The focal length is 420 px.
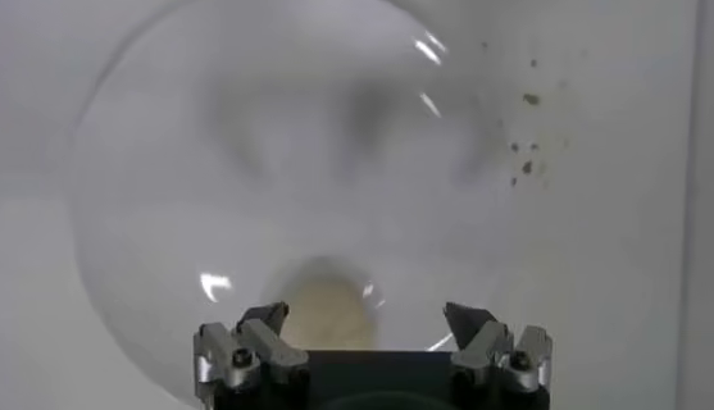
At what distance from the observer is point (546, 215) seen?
35.0 centimetres

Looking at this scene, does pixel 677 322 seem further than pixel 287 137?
Yes

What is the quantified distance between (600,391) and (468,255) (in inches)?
6.75

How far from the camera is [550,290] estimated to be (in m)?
0.35

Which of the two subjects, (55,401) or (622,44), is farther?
(622,44)

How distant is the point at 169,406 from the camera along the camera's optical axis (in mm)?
307

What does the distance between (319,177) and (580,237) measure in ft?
0.73

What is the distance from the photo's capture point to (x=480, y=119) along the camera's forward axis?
328 mm

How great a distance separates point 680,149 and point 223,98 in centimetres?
38.1

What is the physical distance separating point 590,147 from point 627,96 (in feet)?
0.18

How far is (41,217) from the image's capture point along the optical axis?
0.959ft

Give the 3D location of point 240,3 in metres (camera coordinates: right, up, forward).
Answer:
(-0.080, 0.139, 0.288)

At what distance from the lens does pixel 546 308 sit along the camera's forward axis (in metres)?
0.35

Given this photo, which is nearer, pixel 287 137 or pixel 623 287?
pixel 287 137

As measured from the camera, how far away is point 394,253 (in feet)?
1.08

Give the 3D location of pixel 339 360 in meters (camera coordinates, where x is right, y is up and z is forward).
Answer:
(-0.007, -0.059, 0.159)

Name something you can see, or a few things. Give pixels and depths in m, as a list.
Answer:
- plate (189, 167): 0.300 m
- bun (323, 310): 0.320 m

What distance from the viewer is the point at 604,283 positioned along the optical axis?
359 millimetres
